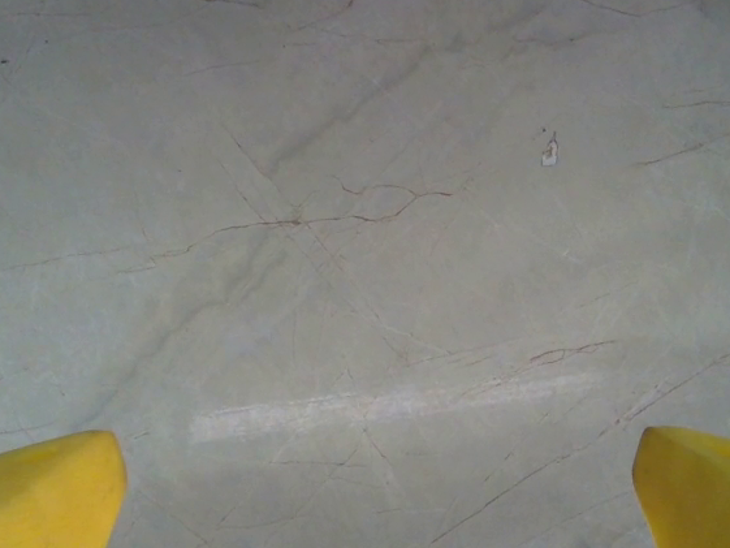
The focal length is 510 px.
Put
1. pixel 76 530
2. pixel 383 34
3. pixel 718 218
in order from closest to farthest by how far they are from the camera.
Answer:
pixel 76 530 < pixel 383 34 < pixel 718 218

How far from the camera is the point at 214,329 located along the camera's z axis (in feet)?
0.55

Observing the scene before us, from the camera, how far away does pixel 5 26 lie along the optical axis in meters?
0.15

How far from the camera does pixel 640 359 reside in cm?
18.6

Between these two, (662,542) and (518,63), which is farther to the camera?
(518,63)

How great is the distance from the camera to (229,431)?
6.84 inches

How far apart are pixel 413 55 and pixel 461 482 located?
14.9 centimetres

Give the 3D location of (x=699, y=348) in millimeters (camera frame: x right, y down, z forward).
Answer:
(125, 28, 188)

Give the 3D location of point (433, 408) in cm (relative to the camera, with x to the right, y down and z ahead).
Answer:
(2.4, 4.7, 18.0)

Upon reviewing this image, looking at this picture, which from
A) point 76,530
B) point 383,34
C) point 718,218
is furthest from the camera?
point 718,218

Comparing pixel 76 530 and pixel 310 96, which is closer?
pixel 76 530

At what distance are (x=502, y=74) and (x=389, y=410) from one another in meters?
0.12

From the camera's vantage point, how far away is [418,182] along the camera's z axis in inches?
6.62

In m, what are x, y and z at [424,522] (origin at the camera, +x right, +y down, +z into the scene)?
(0.022, 0.090, 0.186)

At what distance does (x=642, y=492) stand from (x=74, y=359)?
16.1cm

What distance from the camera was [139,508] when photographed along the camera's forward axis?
17.4 cm

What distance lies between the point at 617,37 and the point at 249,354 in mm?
163

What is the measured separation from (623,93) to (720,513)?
0.471ft

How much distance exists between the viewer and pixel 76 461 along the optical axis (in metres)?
0.08

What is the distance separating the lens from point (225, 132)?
0.16 m

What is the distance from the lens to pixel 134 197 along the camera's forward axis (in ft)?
0.52

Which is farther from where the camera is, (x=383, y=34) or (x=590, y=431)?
(x=590, y=431)

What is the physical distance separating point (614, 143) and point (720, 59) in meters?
0.05
